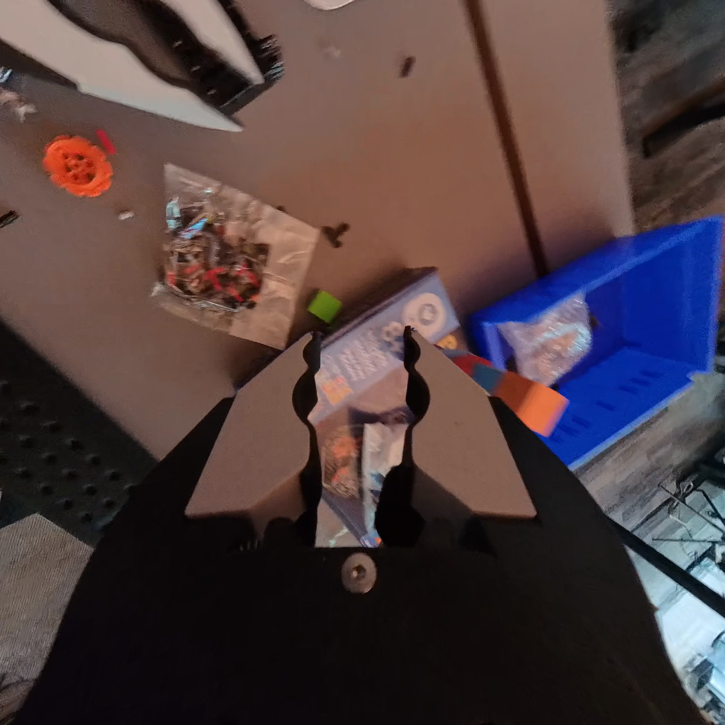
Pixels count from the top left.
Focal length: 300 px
**Give me the direct distance from the surface at (x=573, y=483) to the surface at (x=663, y=538).**
3.456 meters

**Estimate how far from the lens the surface at (x=6, y=351) is.**
0.240 meters

**Which of the surface at (x=312, y=161) or the surface at (x=663, y=538) is the shorter distance from the camera?**
the surface at (x=312, y=161)

